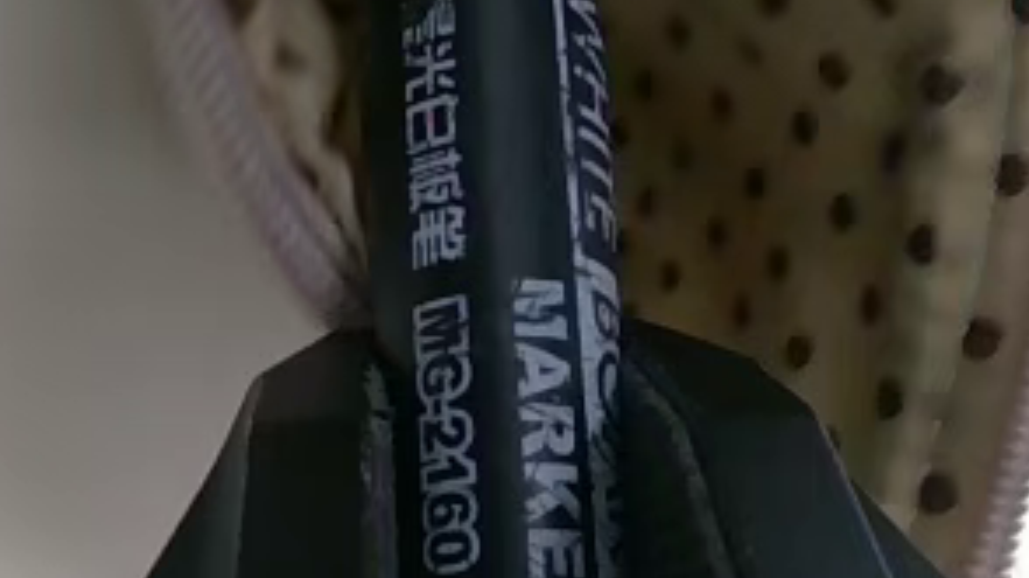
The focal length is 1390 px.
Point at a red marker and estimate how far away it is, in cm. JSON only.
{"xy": [477, 141], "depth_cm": 9.6}
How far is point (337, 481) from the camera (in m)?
0.08
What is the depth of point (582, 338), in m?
0.09
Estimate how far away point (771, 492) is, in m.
0.07
